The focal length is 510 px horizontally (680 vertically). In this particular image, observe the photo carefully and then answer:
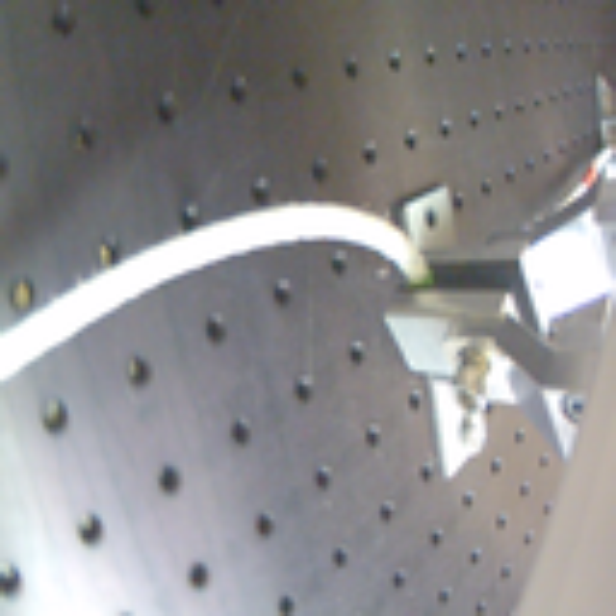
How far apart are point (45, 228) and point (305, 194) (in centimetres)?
8.3

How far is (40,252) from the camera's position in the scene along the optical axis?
115 mm

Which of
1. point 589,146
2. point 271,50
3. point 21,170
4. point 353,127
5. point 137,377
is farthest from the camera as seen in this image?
point 589,146

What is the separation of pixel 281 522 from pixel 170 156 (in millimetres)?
92

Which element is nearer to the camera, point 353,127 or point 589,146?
point 353,127

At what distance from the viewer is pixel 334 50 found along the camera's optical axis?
17.4 cm

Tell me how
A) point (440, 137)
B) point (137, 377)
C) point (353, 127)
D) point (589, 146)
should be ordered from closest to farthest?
point (137, 377) < point (353, 127) < point (440, 137) < point (589, 146)

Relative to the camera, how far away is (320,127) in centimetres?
17.0

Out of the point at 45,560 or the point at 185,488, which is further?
the point at 185,488

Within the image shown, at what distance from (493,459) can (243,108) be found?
6.78 inches

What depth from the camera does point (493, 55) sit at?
242 mm

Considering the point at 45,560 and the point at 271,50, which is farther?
the point at 271,50

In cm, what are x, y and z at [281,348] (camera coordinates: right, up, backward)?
(-0.7, -1.0, -15.9)

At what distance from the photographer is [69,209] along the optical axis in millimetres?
119

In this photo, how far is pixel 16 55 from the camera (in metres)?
0.110

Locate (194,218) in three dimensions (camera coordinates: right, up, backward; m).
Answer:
(-0.031, 0.019, -0.142)

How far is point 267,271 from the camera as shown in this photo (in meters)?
0.156

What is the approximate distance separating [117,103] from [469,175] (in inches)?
6.28

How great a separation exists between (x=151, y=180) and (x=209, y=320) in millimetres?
35

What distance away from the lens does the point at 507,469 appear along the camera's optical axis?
0.791ft

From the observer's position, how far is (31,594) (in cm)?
11.0

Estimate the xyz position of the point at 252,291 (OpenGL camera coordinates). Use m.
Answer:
(-0.015, 0.004, -0.153)

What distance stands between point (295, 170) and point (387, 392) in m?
0.071
